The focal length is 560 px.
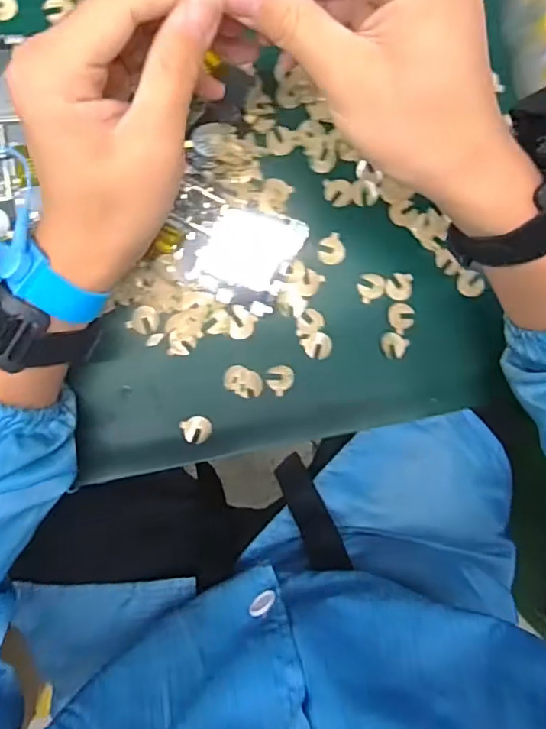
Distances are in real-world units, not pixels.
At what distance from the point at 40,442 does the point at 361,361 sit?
0.202m

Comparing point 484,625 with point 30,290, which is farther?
point 484,625

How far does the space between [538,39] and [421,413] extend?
0.256m

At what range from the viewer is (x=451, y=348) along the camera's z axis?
38.2 cm

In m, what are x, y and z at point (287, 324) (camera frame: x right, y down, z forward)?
(0.010, -0.027, 0.368)

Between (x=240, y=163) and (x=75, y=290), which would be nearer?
(x=75, y=290)

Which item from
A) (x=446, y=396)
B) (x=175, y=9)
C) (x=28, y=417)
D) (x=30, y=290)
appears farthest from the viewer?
(x=446, y=396)

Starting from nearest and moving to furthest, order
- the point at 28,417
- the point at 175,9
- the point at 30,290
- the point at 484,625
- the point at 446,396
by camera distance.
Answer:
the point at 175,9 → the point at 30,290 → the point at 28,417 → the point at 484,625 → the point at 446,396

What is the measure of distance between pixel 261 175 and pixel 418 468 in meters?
0.321

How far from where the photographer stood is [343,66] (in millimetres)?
222

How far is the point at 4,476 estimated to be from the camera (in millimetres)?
284

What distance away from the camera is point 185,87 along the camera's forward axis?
230mm

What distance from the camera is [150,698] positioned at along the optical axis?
333 mm

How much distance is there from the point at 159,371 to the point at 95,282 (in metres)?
0.103

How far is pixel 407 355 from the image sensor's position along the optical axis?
380 mm

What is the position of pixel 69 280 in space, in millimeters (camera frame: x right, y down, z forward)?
(-98, -41, 269)

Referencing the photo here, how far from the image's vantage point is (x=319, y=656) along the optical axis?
1.005 ft

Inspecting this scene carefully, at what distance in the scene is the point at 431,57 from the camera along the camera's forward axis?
211mm

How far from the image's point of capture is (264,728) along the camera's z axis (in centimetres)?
28.3

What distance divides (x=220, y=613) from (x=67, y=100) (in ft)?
1.072

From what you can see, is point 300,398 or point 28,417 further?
point 300,398

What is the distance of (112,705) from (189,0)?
14.10 inches

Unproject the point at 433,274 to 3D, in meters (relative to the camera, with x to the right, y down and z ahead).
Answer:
(0.108, -0.061, 0.375)
